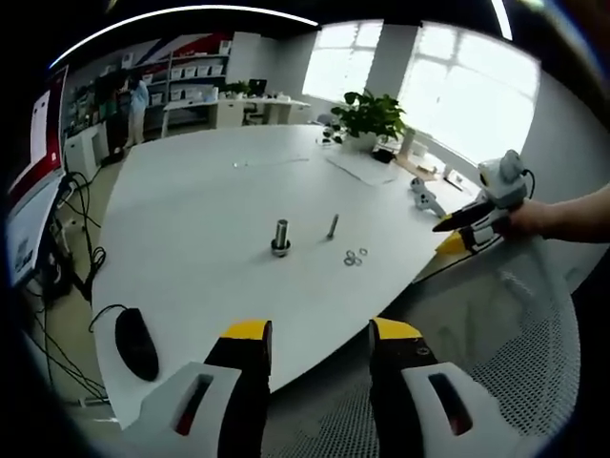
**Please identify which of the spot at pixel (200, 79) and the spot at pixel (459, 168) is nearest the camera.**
the spot at pixel (459, 168)

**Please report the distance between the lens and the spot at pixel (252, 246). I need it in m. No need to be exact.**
roughly 0.4 metres

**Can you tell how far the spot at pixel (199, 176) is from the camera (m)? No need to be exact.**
roughly 0.5 metres

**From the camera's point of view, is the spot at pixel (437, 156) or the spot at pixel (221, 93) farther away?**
the spot at pixel (221, 93)

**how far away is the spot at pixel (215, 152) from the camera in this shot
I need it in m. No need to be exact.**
roughly 0.7 metres

